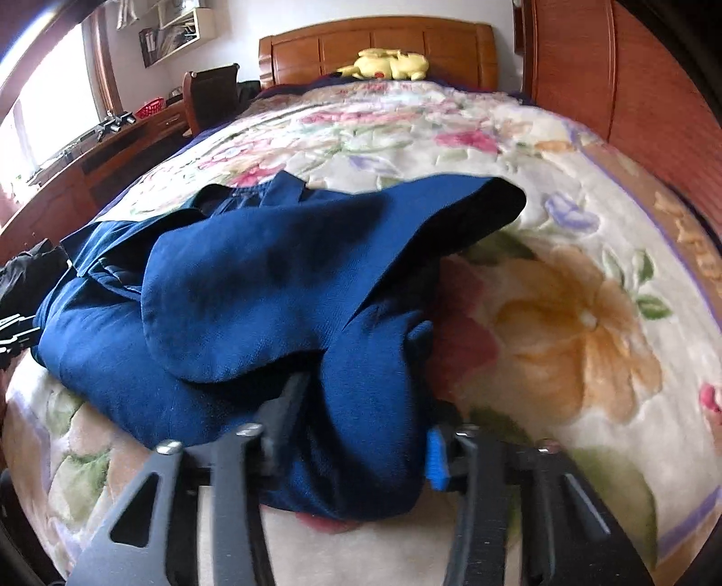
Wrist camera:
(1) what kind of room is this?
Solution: It looks like a bedroom.
(2) Please give distance of the chair seen at (212, 90) from the point at (176, 290).
Solution: 147.9 cm
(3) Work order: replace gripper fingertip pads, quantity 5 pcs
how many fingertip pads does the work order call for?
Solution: The work order calls for 5 pcs.
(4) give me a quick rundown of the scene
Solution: A dark blue piece of fabric, possibly a garment, lies bunched up on a flower-patterned bed cover, with black gripper fingers in front of it. A yellow plush toy sits by the wooden headboard at the far end. On the left there's a window, a wooden desk and a dark chair, with a small shelf on the wall.
(5) From the camera, how far is the point at (270, 474)?
Solution: 6.1 cm
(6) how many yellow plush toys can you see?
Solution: There is one yellow plush toy.
